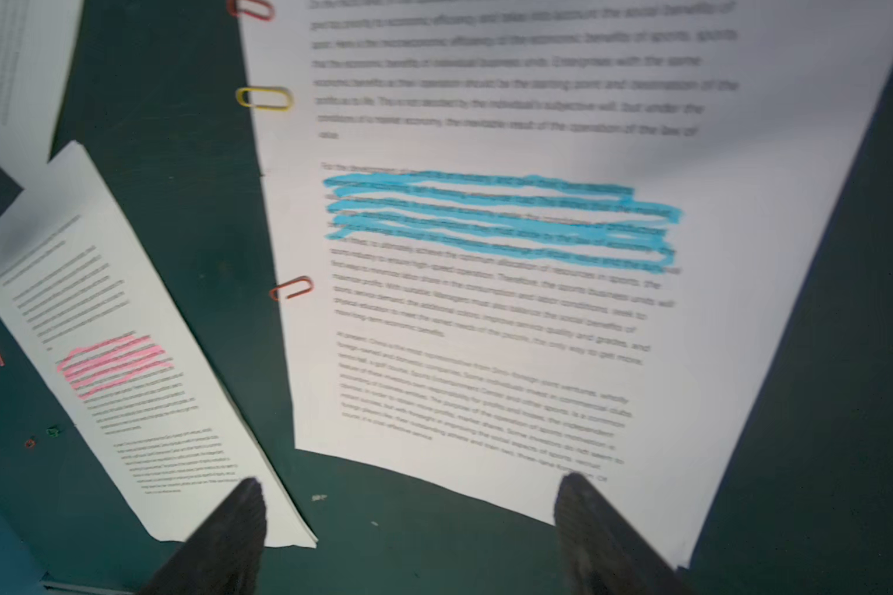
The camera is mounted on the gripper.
Pulling a string tight with the yellow paperclip as the anchor and the page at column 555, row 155 as the far end, which way does it stretch in the image, right or left?
right
Along the image's horizontal, which way should someone push the yellow paperclip to move it toward the page, left or right?
right
